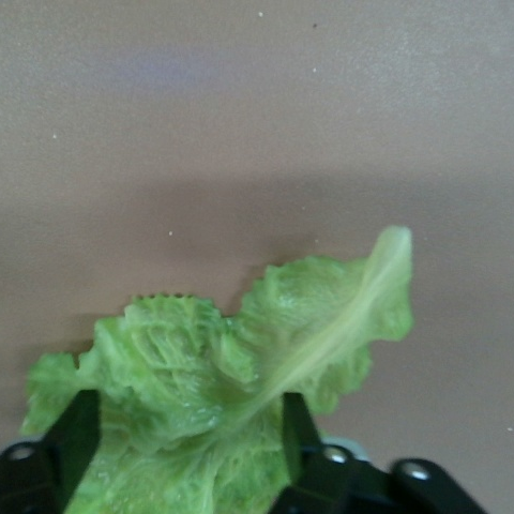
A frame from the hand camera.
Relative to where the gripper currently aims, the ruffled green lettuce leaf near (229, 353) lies one centimetre right and three centimetres up.
